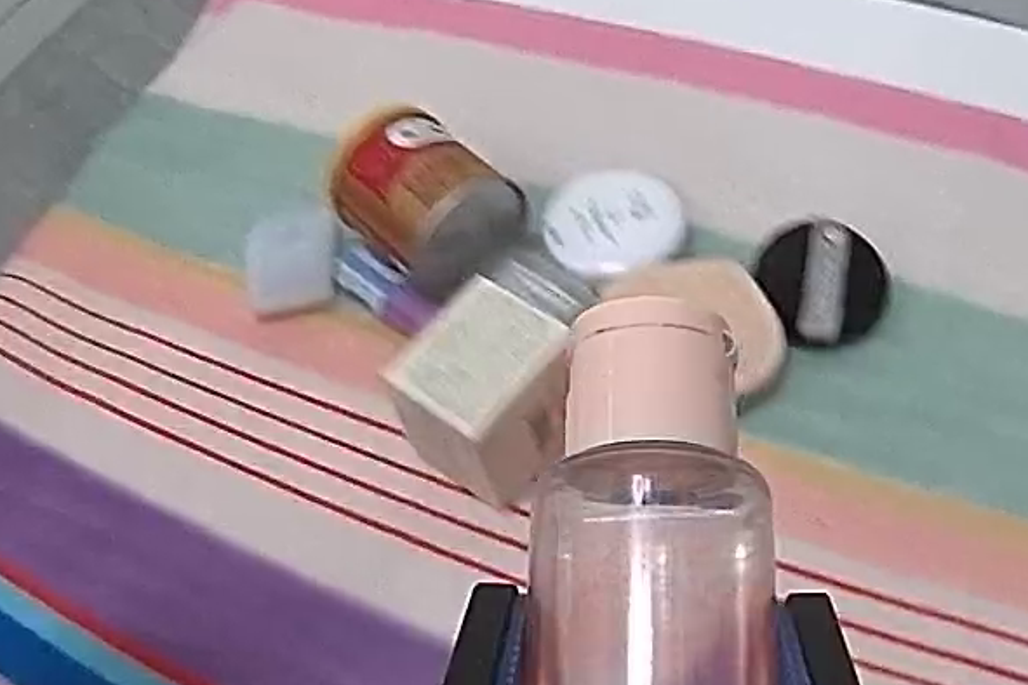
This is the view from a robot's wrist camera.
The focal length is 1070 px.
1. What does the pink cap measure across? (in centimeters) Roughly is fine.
2
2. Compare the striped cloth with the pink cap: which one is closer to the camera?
pink cap
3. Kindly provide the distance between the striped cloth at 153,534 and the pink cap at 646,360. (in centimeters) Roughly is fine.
31
